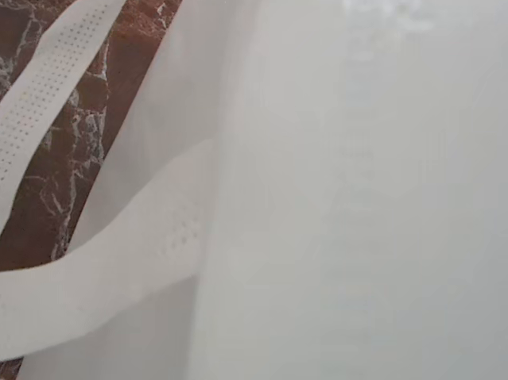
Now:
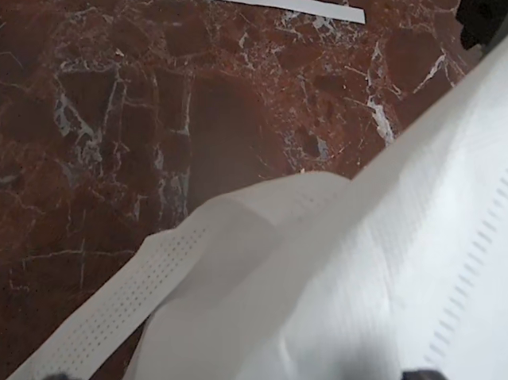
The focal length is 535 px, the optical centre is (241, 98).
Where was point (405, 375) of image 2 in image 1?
moved
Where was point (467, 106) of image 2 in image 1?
moved
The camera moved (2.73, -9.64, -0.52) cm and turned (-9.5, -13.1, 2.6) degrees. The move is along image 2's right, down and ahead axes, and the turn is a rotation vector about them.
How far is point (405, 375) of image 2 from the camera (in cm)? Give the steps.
Same point in image 1: it moved, so can't triangulate
Depth ≈ 9.0 cm
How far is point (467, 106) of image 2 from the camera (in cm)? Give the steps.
Same point in image 1: it moved, so can't triangulate
Depth ≈ 11.3 cm
